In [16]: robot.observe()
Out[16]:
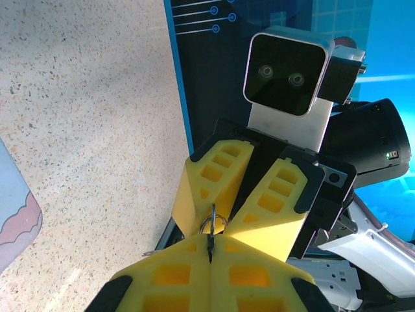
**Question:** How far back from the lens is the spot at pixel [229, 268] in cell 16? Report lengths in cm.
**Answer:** 6.8 centimetres

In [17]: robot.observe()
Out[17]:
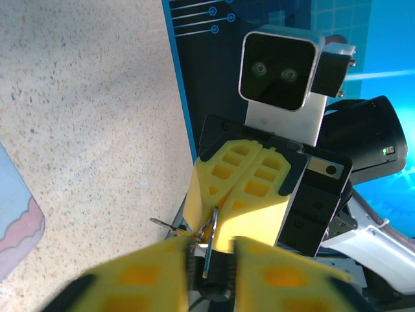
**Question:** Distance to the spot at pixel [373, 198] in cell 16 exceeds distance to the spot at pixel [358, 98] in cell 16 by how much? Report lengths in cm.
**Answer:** 10.2 centimetres

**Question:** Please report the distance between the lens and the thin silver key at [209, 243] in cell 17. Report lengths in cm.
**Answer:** 10.1 centimetres

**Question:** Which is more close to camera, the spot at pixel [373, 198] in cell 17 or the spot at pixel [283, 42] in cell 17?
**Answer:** the spot at pixel [283, 42] in cell 17

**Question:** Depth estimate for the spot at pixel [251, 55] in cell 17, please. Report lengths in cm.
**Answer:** 14.8 centimetres

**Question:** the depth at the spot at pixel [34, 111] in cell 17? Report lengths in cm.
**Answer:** 23.0 centimetres

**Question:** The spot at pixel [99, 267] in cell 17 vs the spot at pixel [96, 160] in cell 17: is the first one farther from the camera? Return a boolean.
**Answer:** false

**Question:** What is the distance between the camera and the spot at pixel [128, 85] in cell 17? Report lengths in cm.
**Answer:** 38.4 centimetres

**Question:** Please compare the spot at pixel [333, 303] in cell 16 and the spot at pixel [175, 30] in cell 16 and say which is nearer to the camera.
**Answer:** the spot at pixel [333, 303] in cell 16

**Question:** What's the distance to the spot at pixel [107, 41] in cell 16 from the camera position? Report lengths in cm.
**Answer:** 33.4 centimetres

